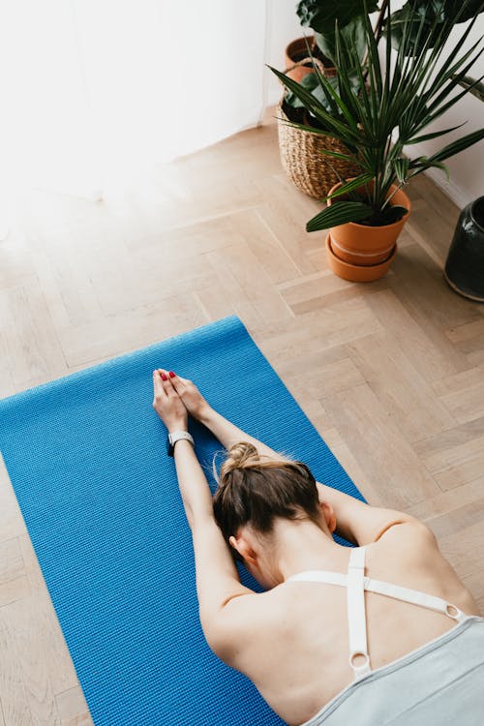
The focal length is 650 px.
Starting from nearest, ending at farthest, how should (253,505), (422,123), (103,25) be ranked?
1. (253,505)
2. (422,123)
3. (103,25)

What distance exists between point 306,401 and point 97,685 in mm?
1004

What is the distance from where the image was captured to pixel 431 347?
2.24m

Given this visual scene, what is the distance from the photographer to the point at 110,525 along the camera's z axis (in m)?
1.81

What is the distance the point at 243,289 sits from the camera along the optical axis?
238 centimetres

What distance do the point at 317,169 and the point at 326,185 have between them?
83mm

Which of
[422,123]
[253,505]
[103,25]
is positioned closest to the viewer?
[253,505]

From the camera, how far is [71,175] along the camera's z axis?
2.59m

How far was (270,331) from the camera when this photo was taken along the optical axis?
226 centimetres

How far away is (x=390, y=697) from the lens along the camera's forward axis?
3.75 feet

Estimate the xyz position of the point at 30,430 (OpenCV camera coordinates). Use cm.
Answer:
(-65, 21, 199)

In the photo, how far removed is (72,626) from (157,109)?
1.97 meters

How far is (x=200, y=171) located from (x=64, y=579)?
177 centimetres

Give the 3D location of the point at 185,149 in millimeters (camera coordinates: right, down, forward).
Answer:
(-244, -919, 2812)

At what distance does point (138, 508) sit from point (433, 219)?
5.37 ft

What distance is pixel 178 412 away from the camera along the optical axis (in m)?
1.96

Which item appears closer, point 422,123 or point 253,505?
point 253,505

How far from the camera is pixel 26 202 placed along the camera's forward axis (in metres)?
2.65

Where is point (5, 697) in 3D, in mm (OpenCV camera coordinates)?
(-573, 809, 1581)

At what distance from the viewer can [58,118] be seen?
7.91 ft

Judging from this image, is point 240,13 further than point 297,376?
Yes

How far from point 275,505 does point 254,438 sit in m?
0.61

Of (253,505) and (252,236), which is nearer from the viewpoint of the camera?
(253,505)
